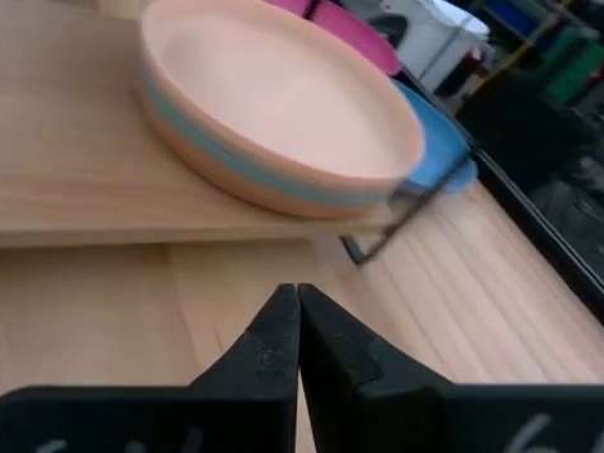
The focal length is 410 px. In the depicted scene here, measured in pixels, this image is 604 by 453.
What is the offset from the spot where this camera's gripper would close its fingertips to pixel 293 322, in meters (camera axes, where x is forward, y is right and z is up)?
(-0.029, -0.001, 0.000)

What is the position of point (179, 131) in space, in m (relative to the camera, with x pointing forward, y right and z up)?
(0.198, -0.061, 0.047)

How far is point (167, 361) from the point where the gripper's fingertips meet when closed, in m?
0.111

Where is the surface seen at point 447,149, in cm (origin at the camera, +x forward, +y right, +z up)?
(46.2, 15.7, 8.4)

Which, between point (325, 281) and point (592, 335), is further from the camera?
point (592, 335)

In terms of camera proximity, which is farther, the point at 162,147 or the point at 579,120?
the point at 579,120

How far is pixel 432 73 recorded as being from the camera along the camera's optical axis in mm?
2946

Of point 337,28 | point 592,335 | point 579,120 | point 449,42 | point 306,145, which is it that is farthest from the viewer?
point 449,42

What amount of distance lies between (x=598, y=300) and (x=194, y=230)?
0.406 meters

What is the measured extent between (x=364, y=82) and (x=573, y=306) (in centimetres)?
29.6

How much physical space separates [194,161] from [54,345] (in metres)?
0.107

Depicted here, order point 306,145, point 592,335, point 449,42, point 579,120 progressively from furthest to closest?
point 449,42
point 579,120
point 592,335
point 306,145

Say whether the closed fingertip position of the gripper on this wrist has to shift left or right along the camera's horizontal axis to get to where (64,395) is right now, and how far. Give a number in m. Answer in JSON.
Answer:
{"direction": "left", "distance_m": 0.020}

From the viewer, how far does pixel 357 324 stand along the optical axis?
82mm

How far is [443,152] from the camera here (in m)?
0.460

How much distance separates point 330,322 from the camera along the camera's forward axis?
3.20 inches

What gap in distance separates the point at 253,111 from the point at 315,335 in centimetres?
19.7

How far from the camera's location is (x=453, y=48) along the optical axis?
2.849 metres

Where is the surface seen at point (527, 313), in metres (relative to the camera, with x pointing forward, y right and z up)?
(0.365, 0.190, -0.074)

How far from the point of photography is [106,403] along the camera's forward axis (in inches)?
1.29

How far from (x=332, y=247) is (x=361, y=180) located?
0.328 ft

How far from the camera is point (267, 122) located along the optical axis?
0.817 feet

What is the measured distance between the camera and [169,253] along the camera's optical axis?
0.750ft

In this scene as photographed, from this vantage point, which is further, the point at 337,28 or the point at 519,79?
the point at 519,79

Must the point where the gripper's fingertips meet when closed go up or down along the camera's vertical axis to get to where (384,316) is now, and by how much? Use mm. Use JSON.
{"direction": "down", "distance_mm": 41}

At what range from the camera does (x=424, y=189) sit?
1.204 ft

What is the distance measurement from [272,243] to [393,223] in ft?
0.263
